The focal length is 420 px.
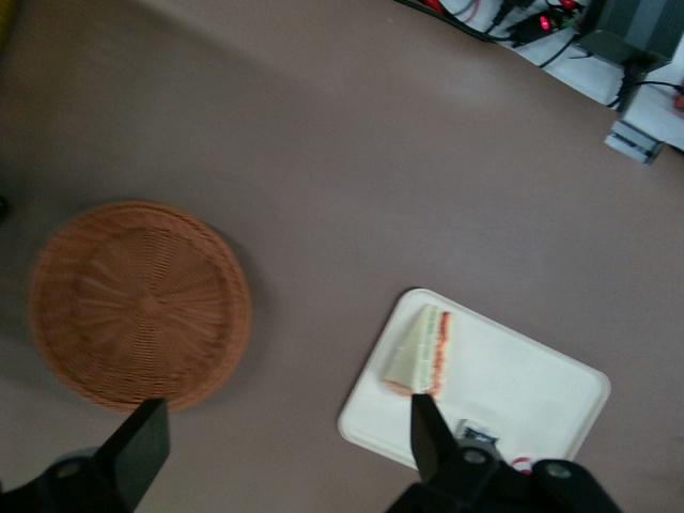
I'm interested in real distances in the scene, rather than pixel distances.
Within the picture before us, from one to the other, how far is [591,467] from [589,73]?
2.059ft

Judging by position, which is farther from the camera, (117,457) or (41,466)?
(41,466)

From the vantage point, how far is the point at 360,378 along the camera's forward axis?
639 mm

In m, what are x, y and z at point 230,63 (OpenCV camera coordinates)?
(-0.161, -0.279, 0.579)

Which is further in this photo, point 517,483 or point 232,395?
point 232,395

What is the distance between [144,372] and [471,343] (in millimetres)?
494

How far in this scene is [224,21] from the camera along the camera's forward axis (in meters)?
0.574

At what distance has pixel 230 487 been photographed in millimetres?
646

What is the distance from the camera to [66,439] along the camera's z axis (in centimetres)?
62.0

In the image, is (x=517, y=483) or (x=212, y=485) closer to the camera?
(x=517, y=483)

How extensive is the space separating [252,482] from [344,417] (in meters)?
0.178

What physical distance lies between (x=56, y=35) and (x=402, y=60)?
1.562 ft

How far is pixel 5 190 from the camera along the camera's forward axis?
0.577 meters

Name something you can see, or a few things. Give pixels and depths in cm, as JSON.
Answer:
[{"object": "basket", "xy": [140, 305], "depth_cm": 59.7}, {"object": "tray", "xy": [534, 390], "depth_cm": 66.1}]

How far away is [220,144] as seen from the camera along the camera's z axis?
0.589 m

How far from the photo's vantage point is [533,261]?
63.9 centimetres

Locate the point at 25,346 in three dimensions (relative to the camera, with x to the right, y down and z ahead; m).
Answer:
(-0.467, 0.124, 0.601)

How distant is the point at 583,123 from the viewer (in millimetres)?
620
